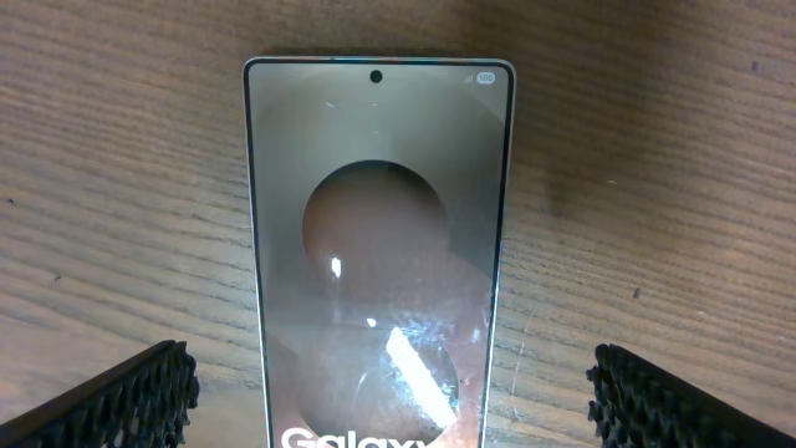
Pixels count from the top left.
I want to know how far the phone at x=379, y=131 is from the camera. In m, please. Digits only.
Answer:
0.115
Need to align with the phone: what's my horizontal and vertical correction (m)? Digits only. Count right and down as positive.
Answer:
[-0.005, -0.045]
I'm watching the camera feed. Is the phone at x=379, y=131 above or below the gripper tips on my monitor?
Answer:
above
